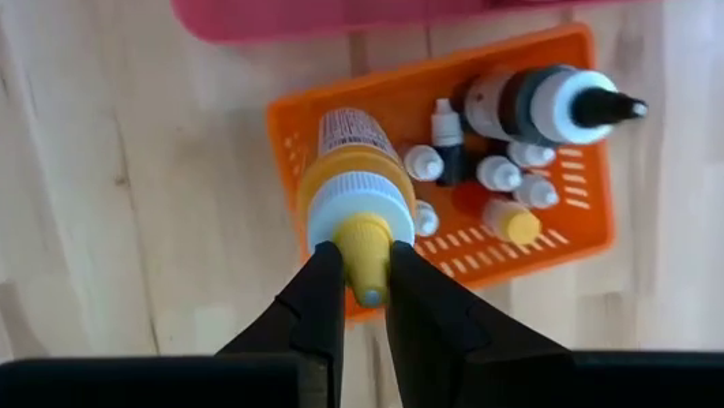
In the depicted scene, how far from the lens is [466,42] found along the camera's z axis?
10.00 inches

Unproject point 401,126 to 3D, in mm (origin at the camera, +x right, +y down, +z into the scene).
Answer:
(22, -45, 255)

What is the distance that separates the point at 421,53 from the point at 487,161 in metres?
0.07

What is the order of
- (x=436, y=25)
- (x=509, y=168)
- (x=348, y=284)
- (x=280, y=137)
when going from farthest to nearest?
(x=436, y=25)
(x=509, y=168)
(x=280, y=137)
(x=348, y=284)

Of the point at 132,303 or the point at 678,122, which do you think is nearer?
the point at 132,303

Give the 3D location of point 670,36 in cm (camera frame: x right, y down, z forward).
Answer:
(18.2, -10.0, 27.2)

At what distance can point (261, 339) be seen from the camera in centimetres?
6.3

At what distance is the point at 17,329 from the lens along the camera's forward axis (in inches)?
9.79

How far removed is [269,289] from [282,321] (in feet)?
0.69

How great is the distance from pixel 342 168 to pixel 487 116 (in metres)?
0.11

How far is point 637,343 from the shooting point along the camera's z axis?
0.32 meters

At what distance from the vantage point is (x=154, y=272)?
0.26m

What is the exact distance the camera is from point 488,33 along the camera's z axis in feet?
0.83

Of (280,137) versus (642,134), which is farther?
(642,134)

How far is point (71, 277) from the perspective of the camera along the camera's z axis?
24.7 cm

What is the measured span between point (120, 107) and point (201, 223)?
77mm

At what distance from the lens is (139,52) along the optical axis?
0.23 m

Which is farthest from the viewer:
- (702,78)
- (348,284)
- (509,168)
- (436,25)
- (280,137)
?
(702,78)

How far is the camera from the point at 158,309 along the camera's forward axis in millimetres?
260

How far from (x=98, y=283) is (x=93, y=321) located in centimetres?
2.5

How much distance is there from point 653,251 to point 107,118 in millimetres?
347

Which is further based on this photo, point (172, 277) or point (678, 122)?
point (678, 122)

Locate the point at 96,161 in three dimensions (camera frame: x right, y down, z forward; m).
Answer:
(-0.148, -0.023, 0.235)
